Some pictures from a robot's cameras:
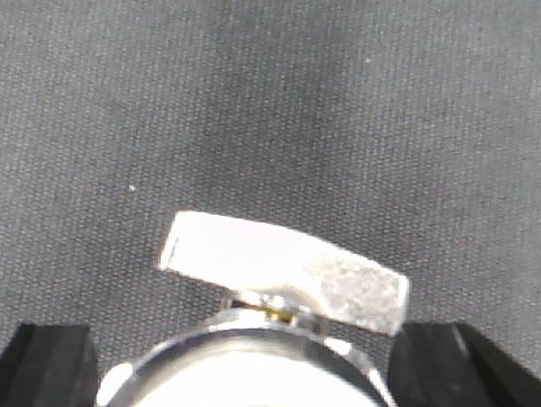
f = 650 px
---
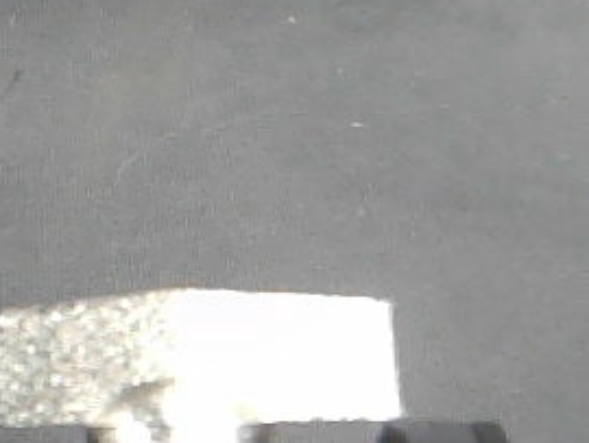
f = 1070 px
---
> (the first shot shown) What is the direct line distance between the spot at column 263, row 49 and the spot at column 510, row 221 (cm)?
10.8 centimetres
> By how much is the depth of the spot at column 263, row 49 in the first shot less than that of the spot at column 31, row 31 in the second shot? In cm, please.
49.4 centimetres
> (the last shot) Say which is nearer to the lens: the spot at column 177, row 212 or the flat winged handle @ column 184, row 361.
the flat winged handle @ column 184, row 361
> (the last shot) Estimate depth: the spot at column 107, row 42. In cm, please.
72.5 centimetres
